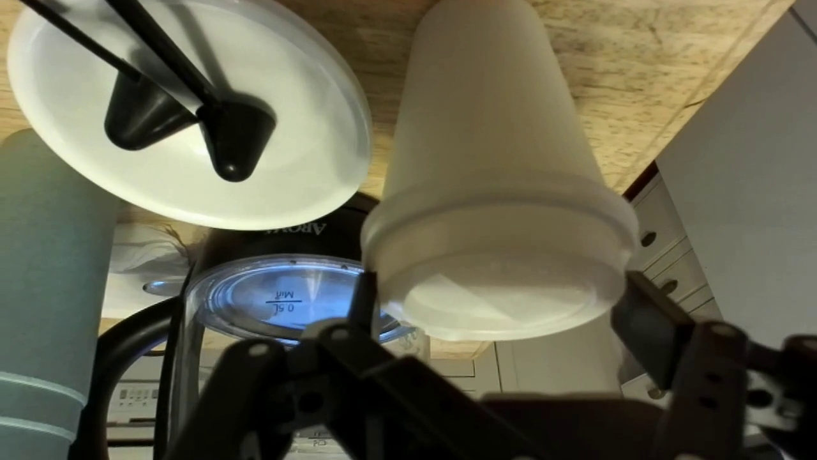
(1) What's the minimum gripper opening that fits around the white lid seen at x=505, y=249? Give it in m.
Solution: about 0.078 m
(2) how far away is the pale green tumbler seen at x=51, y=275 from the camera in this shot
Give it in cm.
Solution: about 21.5 cm
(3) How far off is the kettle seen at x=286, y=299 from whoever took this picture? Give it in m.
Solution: about 0.297 m
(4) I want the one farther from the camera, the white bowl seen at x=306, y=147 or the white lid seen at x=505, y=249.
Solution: the white bowl
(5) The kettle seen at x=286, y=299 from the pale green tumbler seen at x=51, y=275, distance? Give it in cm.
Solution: about 12.1 cm
